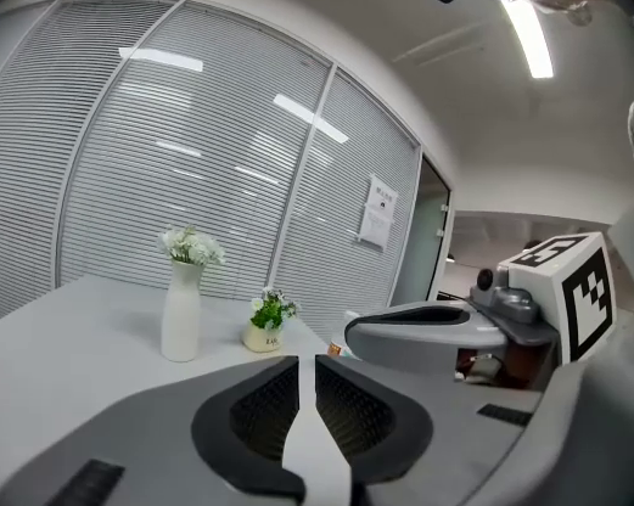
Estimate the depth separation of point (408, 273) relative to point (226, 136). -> approximately 155.6cm
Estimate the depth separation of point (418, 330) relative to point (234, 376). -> approximately 3.4cm
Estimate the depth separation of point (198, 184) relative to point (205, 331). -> approximately 23.8cm
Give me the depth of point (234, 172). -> approximately 81.7cm
